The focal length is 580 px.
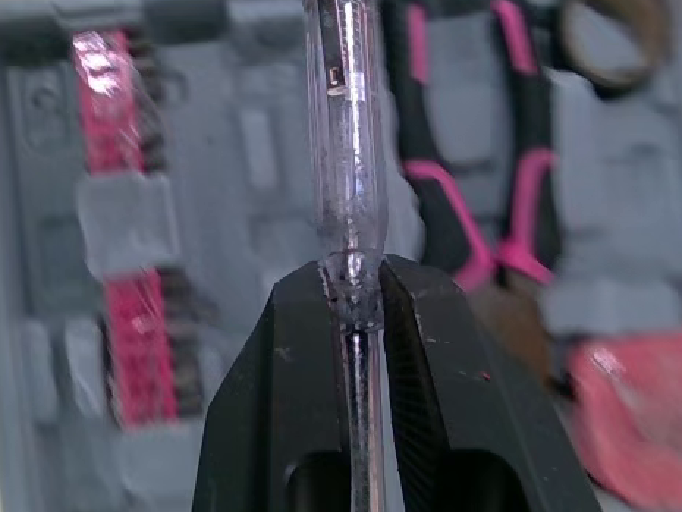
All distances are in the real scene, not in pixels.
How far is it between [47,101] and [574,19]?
0.184 metres

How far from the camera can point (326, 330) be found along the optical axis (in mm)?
73

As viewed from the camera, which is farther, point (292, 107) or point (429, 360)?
point (292, 107)

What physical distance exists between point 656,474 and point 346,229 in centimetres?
15.4

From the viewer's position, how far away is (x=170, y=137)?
184mm

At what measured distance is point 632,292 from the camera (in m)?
0.202

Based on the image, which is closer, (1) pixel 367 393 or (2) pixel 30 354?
(1) pixel 367 393

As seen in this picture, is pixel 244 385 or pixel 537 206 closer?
pixel 244 385

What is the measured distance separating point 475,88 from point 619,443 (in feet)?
0.414

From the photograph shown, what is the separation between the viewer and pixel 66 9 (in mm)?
169

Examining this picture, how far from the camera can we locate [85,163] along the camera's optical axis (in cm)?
18.2

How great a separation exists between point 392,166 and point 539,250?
2.19 inches

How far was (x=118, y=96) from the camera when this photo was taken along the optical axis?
17.4 centimetres

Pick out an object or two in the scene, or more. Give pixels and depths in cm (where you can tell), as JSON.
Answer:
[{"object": "clear screwdriver", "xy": [346, 128]}, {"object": "pink-red tape measure", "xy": [662, 429], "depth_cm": 19.2}]

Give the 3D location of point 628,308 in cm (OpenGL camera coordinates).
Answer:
(9.7, -1.8, -20.1)

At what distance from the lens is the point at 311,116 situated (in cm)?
10.9

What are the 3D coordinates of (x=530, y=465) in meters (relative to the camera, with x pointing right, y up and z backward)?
(0.019, -0.021, -0.058)

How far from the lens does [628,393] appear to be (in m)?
0.192
